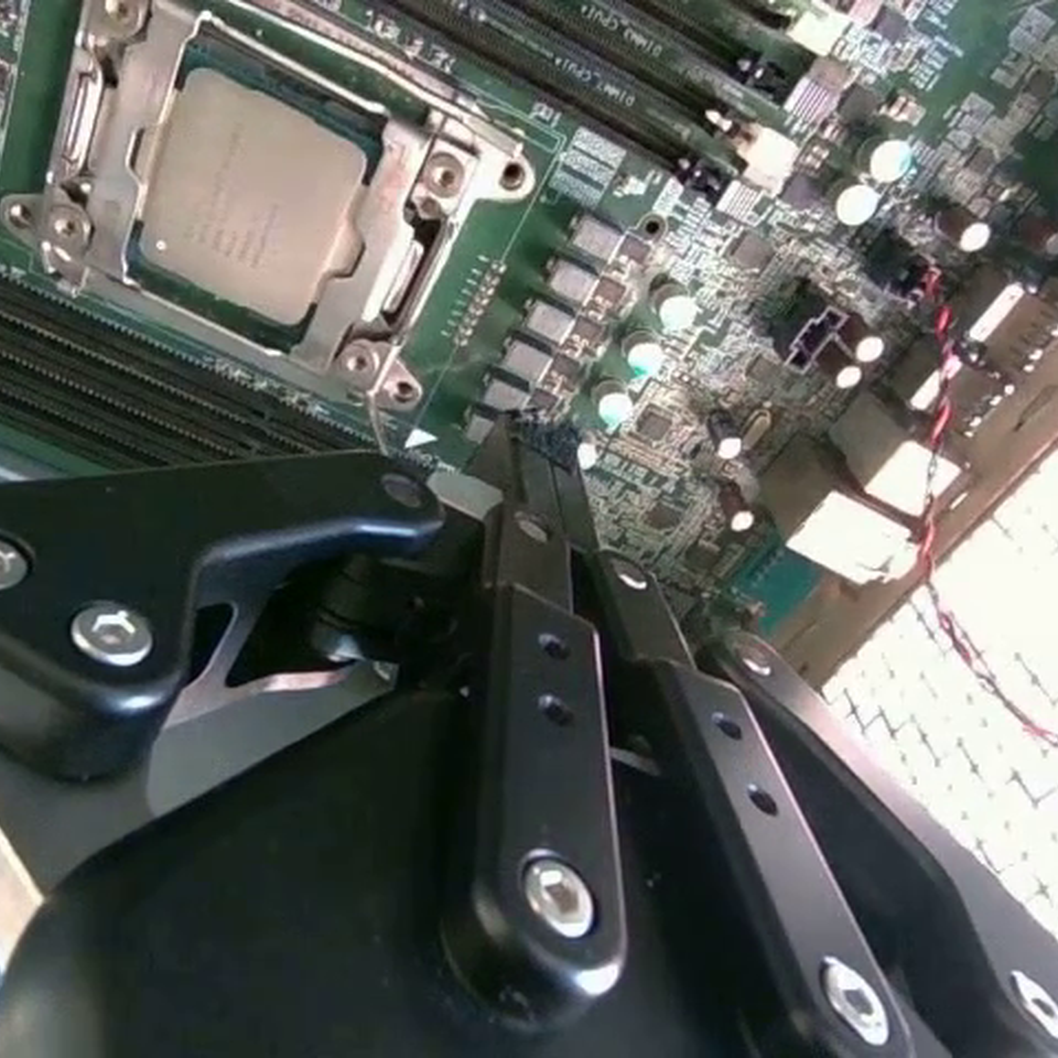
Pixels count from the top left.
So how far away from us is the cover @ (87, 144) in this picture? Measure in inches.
7.0 inches.

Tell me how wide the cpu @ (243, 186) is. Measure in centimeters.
4.4 centimeters.

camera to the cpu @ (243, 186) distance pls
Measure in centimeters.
17.9 centimeters.

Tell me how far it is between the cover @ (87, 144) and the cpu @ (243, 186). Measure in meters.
0.033 meters.

